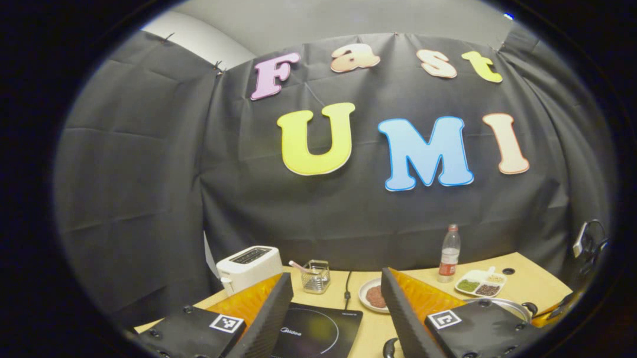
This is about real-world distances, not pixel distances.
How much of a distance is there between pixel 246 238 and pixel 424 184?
0.829m

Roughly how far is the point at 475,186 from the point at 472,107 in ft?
1.294

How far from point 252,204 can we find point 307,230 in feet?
0.941

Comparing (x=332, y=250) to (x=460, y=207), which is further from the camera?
(x=332, y=250)

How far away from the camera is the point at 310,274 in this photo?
1.766ft

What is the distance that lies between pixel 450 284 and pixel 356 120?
0.768m

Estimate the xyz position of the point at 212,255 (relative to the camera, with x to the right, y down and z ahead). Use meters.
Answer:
(-0.654, 0.507, 0.921)

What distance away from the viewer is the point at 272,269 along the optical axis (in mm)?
541

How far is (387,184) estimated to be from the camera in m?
0.647

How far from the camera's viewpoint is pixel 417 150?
0.621 metres

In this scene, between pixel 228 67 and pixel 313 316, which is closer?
pixel 313 316

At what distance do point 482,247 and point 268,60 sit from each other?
158.1cm

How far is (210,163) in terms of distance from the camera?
0.914 m

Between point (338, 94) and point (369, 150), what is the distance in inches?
13.18

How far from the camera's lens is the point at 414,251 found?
59.0cm

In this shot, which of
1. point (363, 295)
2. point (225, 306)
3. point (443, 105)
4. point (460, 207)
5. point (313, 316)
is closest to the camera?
point (225, 306)

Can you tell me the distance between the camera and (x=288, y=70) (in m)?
0.875

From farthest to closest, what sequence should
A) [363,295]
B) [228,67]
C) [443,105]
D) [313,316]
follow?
[228,67]
[443,105]
[363,295]
[313,316]

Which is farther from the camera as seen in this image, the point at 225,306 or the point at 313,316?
the point at 313,316

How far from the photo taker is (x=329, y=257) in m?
0.700

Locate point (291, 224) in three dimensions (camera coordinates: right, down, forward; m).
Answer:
(-0.114, 0.210, 0.752)

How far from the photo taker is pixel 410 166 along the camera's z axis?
63.4 centimetres

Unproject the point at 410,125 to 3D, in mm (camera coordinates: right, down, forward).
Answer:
(346, -239, 637)
